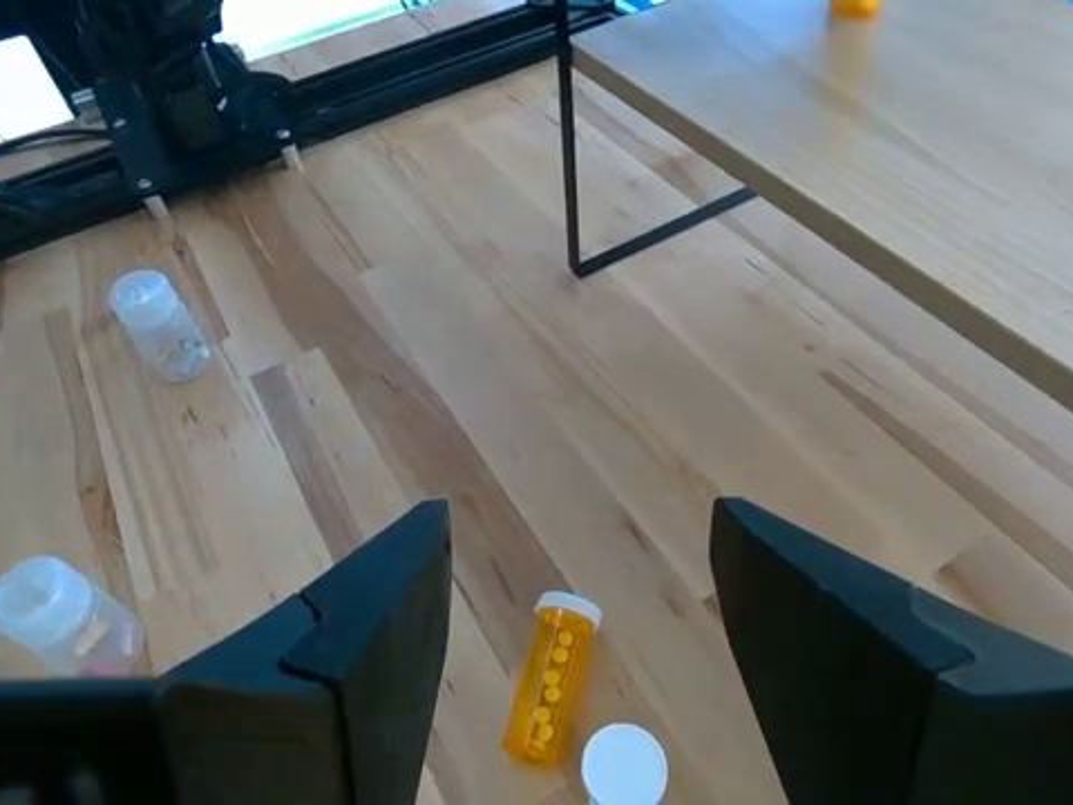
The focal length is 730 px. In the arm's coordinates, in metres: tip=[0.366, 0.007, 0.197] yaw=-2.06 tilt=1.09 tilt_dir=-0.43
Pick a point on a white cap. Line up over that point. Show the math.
White cap: pixel (627, 763)
Where the gripper would land: (616, 786)
Gap right in the image: about 0.004 m
Gap up in the image: about 0.007 m
Image right, in the arm's axes = (cos(yaw), sin(yaw)) = (cos(-2.06), sin(-2.06)) = (-0.470, -0.883)
Image up, in the arm's axes = (-sin(yaw), cos(yaw)) = (0.883, -0.470)
Move = gap right * image right + gap up * image up = 0.004 * (-0.470, -0.883) + 0.007 * (0.883, -0.470) = (0.004, -0.007) m
Target = tip + move = (0.366, 0.007) + (0.004, -0.007) = (0.370, 0.000) m
Distance to move = sqrt(0.004^2 + (-0.007)^2) = 0.008 m
Lined up before the move (within 0.02 m)? 0.008 < 0.02, so yes
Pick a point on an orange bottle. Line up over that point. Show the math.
Orange bottle: pixel (551, 683)
Where the gripper would land: (616, 786)
Gap right in the image: about -0.022 m
Gap up in the image: about 0.050 m
Image right, in the arm's axes = (cos(yaw), sin(yaw)) = (cos(-2.06), sin(-2.06)) = (-0.470, -0.883)
Image up, in the arm's axes = (-sin(yaw), cos(yaw)) = (0.883, -0.470)
Move = gap right * image right + gap up * image up = -0.022 * (-0.470, -0.883) + 0.050 * (0.883, -0.470) = (0.054, -0.004) m
Target = tip + move = (0.366, 0.007) + (0.054, -0.004) = (0.420, 0.003) m
Distance to move = sqrt(0.054^2 + (-0.004)^2) = 0.054 m
Lined up before the move (within 0.02 m)? 0.054 >= 0.02, so no
